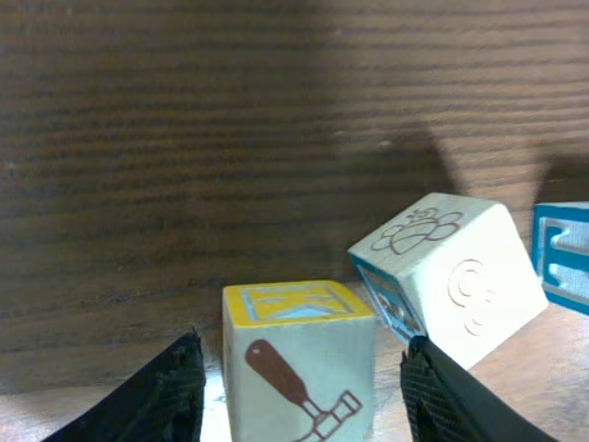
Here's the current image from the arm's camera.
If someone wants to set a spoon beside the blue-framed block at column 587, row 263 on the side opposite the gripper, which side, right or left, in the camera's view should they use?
Right
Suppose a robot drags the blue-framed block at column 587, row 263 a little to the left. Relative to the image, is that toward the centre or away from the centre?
Toward the centre
